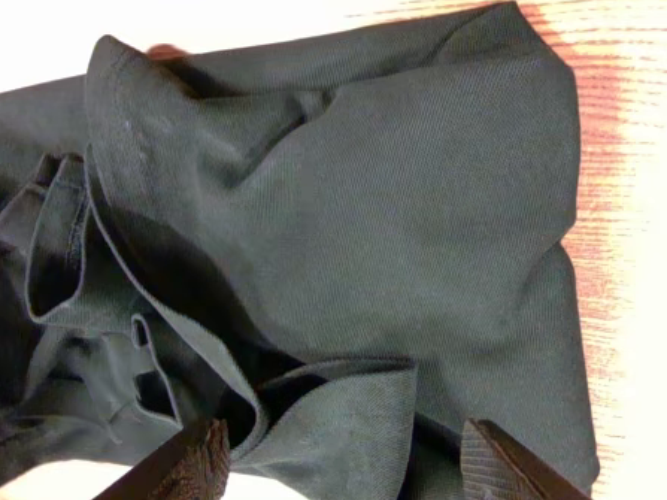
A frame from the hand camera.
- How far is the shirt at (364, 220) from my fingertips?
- The gap is 8.9 cm.
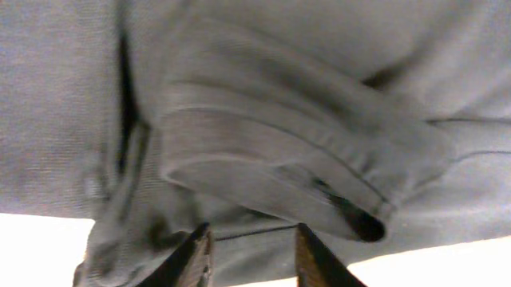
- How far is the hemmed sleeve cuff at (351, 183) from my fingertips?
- The gap is 9.8 cm.
